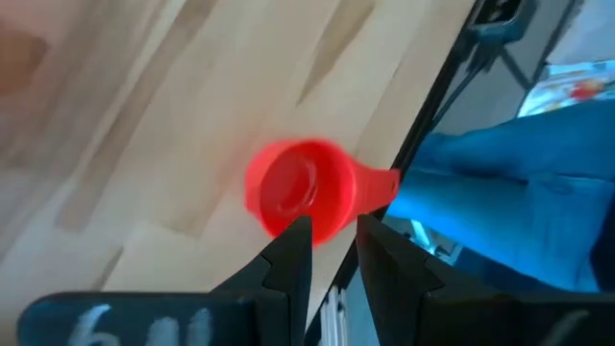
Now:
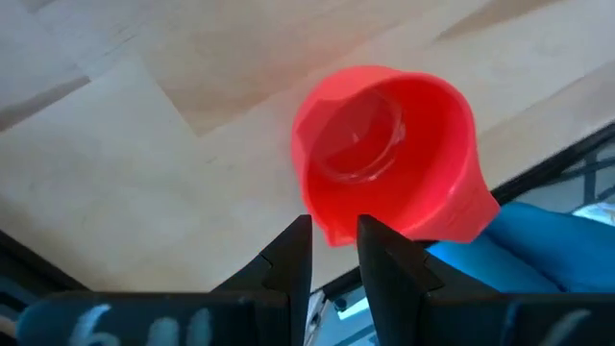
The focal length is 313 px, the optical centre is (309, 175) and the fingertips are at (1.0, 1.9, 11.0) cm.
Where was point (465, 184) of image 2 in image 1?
[359, 179]
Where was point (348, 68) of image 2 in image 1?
[259, 152]
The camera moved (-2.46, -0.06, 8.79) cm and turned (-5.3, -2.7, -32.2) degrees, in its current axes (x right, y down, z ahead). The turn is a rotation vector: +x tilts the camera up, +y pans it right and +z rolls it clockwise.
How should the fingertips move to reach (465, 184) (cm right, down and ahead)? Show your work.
In image 1: (359, 179)
Lens distortion: small
Without the rotation = (359, 179) rotated by (5.3, 2.7, 32.2) degrees = (371, 182)
Shift in x = 371 − 465 = -94 px
Pixels from centre = 371 − 309 = 62 px
Depth = (focal length × move right − pixels from centre × move ahead) ÷ shift = (313 × (-2.46) − 62 × 8.79) ÷ (-94) = (-769.98 − 544.98) ÷ (-94) = -1314.96 ÷ (-94) = 14.0 cm
Right of the camera = (x − centre x) × depth ÷ focal length = (465 − 309) × 14.0 ÷ 313 = 7.0 cm
Down from the camera = (y − centre y) × depth ÷ focal length = (184 − 175) × 14.0 ÷ 313 = 0.4 cm
From the fingertips = (right, down, depth) − fingertips = (7.0, 0.4, 14.0) − (1.0, 1.9, 11.0) = (6.0, -1.5, 3.0) cm
If I closed now, would that point be between the fingertips? no
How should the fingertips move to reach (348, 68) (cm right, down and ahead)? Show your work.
In image 1: (259, 152)
Lens distortion: small
Without the rotation = (259, 152) rotated by (5.3, 2.7, 32.2) degrees = (301, 105)
Shift in x = 301 − 348 = -47 px
Pixels from centre = 301 − 309 = -8 px
Depth = (focal length × move right − pixels from centre × move ahead) ÷ shift = (313 × (-2.46) − (-8) × 8.79) ÷ (-47) = (-769.98 − (-70.32)) ÷ (-47) = -699.66 ÷ (-47) = 14.9 cm
Right of the camera = (x − centre x) × depth ÷ focal length = (348 − 309) × 14.9 ÷ 313 = 1.9 cm
Down from the camera = (y − centre y) × depth ÷ focal length = (68 − 175) × 14.9 ÷ 313 = -5.1 cm
From the fingertips = (right, down, depth) − fingertips = (1.9, -5.1, 14.9) − (1.0, 1.9, 11.0) = (0.9, -7.0, 3.9) cm
If I closed now, would that point be between the fingertips? no
